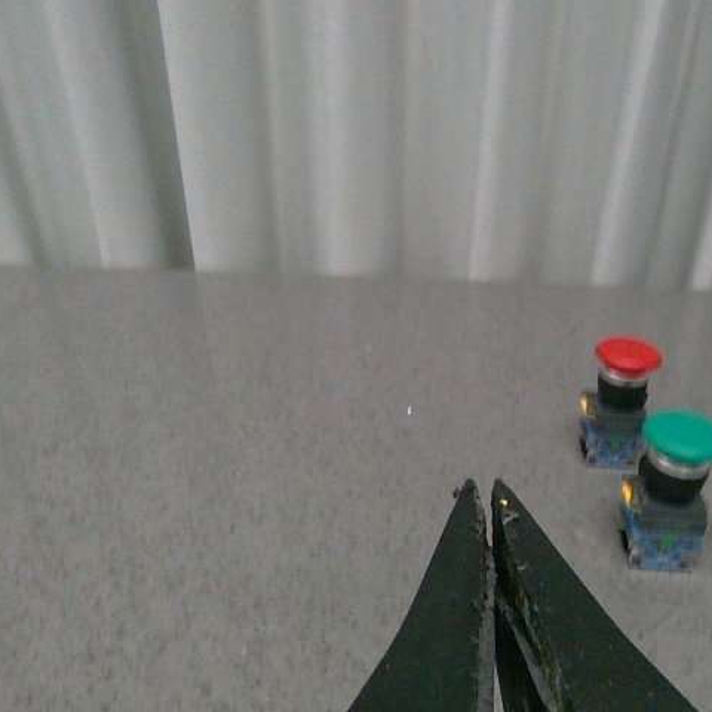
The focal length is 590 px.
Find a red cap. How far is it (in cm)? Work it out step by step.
Position in the image: (629, 356)
Endpoints: (602, 342), (655, 369)
Apparent span = √((655 − 602)² + (369 − 342)²) = 59 px
Actual span ≈ 3.5 cm
Depth = focal length × actual span / apparent span = 590 × 3.5 / 59 = 35.0 cm
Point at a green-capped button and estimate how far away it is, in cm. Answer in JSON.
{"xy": [684, 436], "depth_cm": 27.0}
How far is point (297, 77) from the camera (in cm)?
61.2
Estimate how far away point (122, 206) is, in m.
0.659
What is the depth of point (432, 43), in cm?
59.7
